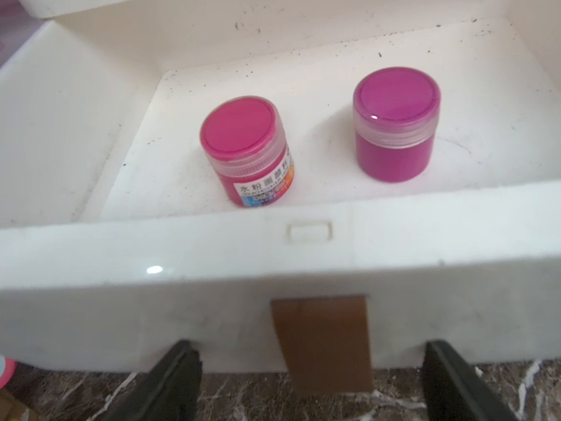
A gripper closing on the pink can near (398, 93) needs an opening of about 3.2 centimeters.
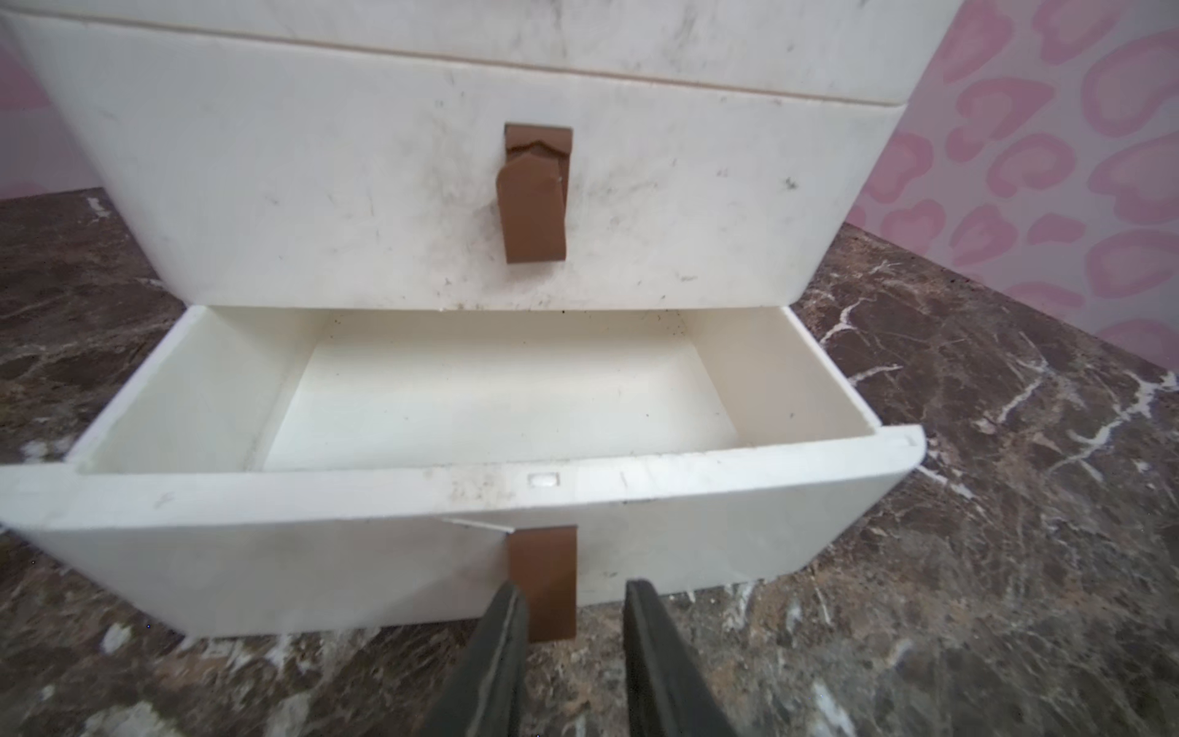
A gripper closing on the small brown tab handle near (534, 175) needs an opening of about 2.1 centimeters.
